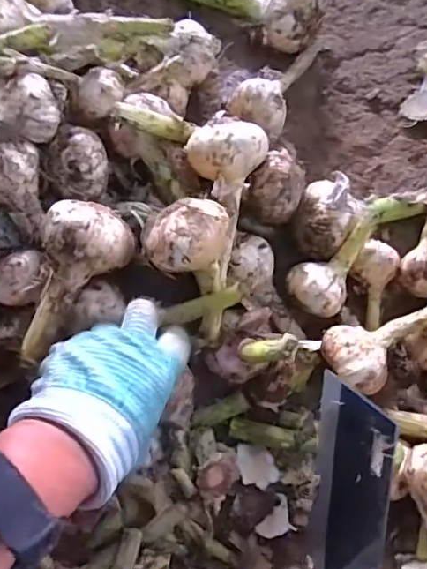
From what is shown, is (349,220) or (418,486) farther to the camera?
(349,220)

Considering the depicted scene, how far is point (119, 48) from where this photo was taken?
41.5cm

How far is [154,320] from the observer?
32.7 cm

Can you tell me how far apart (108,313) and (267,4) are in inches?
12.66

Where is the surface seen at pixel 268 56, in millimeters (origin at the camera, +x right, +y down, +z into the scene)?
(55, -227, 485)

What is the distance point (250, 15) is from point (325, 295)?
0.944 ft

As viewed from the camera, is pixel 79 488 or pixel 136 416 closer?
pixel 79 488

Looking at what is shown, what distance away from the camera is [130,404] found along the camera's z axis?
286 mm

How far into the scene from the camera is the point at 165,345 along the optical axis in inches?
12.90

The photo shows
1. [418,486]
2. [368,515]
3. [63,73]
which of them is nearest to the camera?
[368,515]

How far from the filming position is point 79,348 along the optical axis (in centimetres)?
30.1

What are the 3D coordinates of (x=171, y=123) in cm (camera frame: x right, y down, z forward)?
(-3.3, -12.6, 38.3)

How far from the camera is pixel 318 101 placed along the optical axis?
0.476 meters

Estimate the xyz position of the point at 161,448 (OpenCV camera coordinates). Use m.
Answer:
(-0.041, 0.128, 0.386)

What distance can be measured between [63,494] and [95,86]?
0.280 m

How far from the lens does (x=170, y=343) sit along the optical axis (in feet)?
1.093

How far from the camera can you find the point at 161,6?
1.663 ft

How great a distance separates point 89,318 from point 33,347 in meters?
0.042

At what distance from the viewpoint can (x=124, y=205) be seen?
0.386 metres

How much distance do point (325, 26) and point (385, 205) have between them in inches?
8.13

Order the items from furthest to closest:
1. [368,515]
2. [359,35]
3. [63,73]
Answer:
[359,35]
[63,73]
[368,515]

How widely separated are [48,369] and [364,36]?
43.6cm

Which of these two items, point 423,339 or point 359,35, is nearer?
point 423,339
